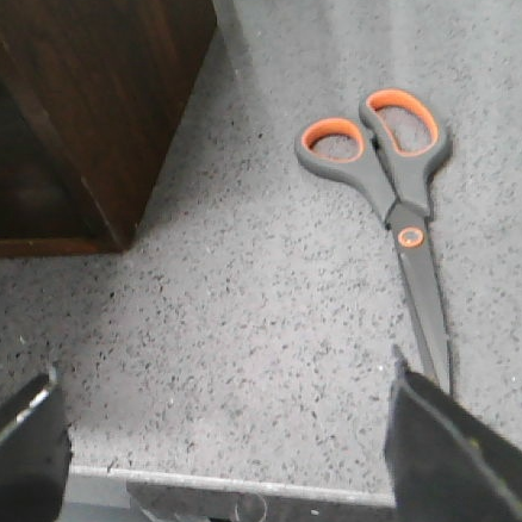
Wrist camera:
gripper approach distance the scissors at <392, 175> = 7.7 inches
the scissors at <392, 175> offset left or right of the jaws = right: 3.4 inches
